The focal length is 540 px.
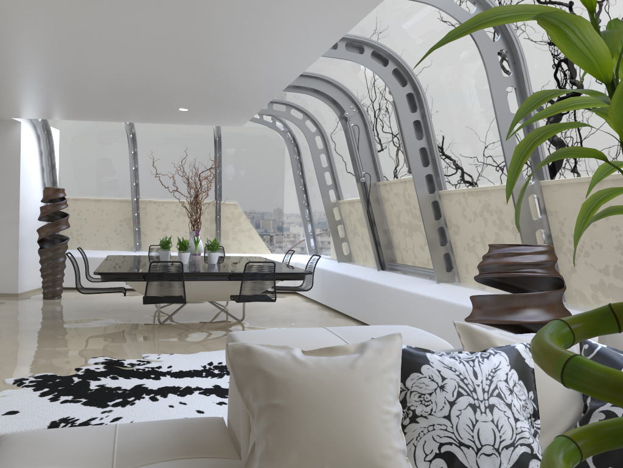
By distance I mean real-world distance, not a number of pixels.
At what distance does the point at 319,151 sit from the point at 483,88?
13.5ft

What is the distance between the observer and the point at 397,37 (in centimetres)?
530

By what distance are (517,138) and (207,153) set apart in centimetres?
670

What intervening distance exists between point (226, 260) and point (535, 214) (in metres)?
4.81

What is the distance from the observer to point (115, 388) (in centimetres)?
421

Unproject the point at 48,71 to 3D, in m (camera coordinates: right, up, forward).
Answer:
(-2.83, 1.75, 5.82)

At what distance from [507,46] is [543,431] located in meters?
3.34

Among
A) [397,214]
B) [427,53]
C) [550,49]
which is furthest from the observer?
[397,214]

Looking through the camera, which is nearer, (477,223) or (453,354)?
(453,354)

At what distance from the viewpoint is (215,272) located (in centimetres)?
615

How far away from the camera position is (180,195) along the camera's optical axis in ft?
33.9

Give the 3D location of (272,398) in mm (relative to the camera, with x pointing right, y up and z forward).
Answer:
(-121, -504, 1660)

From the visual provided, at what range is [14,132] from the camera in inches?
352

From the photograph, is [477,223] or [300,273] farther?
[300,273]

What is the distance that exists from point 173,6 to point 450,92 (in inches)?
108

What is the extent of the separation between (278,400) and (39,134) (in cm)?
955

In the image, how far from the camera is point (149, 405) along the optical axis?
384 centimetres

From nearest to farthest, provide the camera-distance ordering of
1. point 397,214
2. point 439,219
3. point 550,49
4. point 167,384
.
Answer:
point 550,49, point 167,384, point 439,219, point 397,214

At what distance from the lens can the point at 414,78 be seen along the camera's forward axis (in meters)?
5.70

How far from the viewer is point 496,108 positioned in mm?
4289

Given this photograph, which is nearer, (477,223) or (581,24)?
(581,24)

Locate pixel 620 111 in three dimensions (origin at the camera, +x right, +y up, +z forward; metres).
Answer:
(0.19, 0.08, 0.33)

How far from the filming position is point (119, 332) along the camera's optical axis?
20.9 feet
